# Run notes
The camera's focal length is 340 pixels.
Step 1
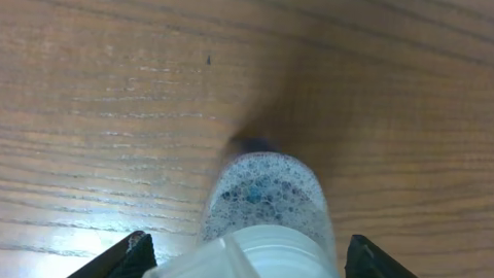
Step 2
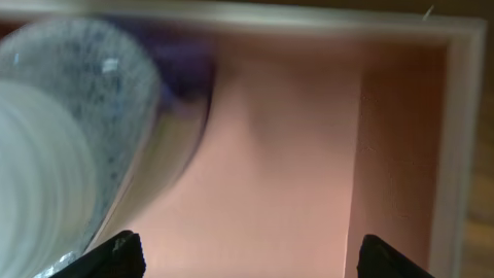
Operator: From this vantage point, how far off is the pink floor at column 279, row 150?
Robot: From where the picture was taken, the pink floor at column 279, row 150 is about 17.8 cm away.
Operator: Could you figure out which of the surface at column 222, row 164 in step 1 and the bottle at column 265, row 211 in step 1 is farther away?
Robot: Between the surface at column 222, row 164 in step 1 and the bottle at column 265, row 211 in step 1, the one lying at greater depth is the surface at column 222, row 164 in step 1.
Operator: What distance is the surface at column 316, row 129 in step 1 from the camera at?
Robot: The distance from the camera to the surface at column 316, row 129 in step 1 is 20.4 cm.
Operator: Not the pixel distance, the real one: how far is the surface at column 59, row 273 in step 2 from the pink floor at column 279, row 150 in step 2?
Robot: From the surface at column 59, row 273 in step 2 to the pink floor at column 279, row 150 in step 2 it is 12.6 cm.
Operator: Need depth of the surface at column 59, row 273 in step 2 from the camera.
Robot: The surface at column 59, row 273 in step 2 has a depth from the camera of 6.7 cm.
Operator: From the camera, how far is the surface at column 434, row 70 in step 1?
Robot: The estimated depth of the surface at column 434, row 70 in step 1 from the camera is 20.6 cm.
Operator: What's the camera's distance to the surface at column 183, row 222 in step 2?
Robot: The estimated depth of the surface at column 183, row 222 in step 2 from the camera is 18.2 cm.
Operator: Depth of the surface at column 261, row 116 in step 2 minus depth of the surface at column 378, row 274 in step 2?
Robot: Along the optical axis, the surface at column 261, row 116 in step 2 is offset behind the surface at column 378, row 274 in step 2 by 9.6 cm.
